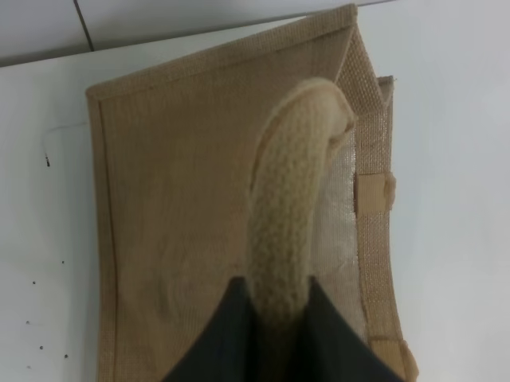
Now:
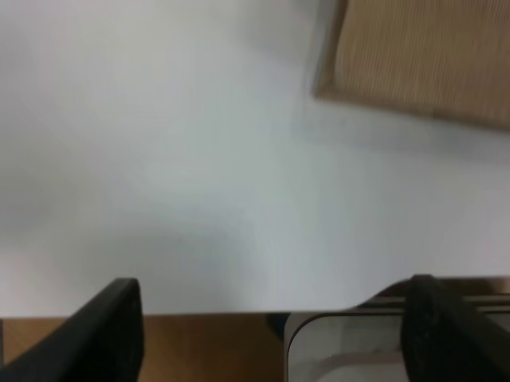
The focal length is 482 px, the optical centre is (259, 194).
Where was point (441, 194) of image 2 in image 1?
out of view
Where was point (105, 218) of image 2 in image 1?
out of view
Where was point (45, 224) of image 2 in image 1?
out of view
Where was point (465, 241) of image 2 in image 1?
out of view
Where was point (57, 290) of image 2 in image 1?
out of view
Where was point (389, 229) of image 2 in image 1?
out of view
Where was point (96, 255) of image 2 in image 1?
out of view
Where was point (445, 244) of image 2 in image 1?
out of view
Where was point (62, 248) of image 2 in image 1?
out of view
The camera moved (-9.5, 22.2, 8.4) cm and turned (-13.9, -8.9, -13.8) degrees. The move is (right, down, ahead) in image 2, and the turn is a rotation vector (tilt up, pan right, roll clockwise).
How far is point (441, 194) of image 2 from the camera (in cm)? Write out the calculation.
In image 1: out of view, so can't triangulate
Depth ≈ 38.5 cm
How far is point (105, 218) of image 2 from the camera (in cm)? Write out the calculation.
In image 1: out of view, so can't triangulate
Depth ≈ 37.9 cm
